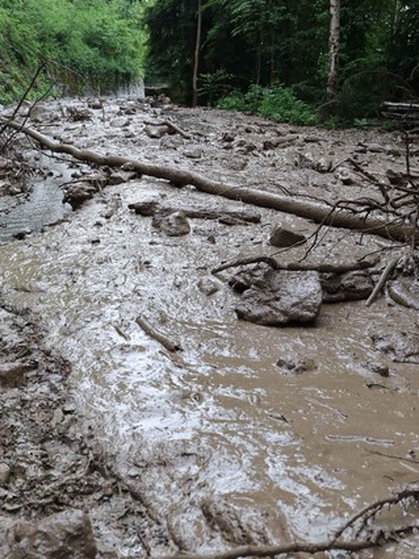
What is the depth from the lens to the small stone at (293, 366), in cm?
330.9
